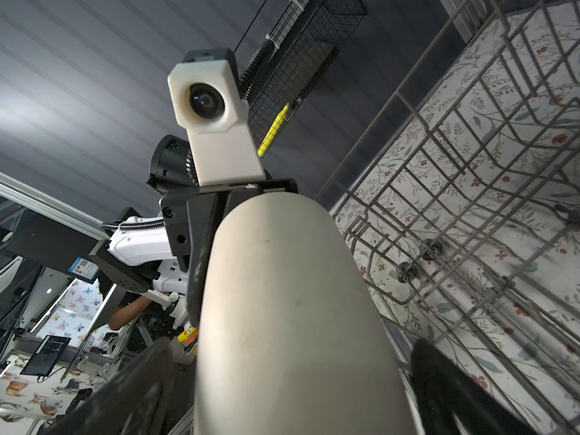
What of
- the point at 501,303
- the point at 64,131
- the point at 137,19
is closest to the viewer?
the point at 501,303

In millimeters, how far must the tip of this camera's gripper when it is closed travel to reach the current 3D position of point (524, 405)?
316

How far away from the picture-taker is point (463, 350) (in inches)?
12.31

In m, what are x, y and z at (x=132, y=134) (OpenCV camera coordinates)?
(-0.397, -0.196, 0.614)

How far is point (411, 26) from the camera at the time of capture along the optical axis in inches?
24.08

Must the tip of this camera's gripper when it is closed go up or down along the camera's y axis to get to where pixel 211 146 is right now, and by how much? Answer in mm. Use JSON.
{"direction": "up", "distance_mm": 91}

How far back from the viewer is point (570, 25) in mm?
397

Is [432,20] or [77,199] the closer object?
[432,20]

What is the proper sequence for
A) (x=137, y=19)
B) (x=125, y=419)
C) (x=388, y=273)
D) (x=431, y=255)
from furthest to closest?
1. (x=137, y=19)
2. (x=388, y=273)
3. (x=431, y=255)
4. (x=125, y=419)

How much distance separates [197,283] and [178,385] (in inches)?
9.32

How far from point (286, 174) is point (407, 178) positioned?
33.8 cm

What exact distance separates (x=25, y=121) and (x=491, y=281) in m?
0.961

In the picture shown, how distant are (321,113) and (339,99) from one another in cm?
5.8

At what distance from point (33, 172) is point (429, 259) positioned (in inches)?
36.17

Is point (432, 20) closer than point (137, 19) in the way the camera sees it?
No

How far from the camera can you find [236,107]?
5.55 inches

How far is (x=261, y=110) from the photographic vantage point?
620 millimetres

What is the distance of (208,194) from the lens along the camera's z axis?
16.4 cm

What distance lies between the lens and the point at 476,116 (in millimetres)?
464

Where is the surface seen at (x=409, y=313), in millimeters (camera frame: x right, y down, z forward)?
(191, 143, 391)

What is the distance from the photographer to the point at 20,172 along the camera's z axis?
0.614 m

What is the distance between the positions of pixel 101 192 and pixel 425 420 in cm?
81.6

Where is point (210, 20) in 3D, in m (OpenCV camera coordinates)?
(-0.178, -0.411, 0.536)

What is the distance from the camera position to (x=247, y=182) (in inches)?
7.04

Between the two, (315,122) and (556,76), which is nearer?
(556,76)

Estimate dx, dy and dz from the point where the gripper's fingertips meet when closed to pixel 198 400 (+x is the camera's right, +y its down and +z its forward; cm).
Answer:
(-2.4, -0.3, -2.9)

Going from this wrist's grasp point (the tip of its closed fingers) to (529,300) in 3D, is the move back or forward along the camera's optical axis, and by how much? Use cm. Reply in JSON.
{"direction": "forward", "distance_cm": 16.3}
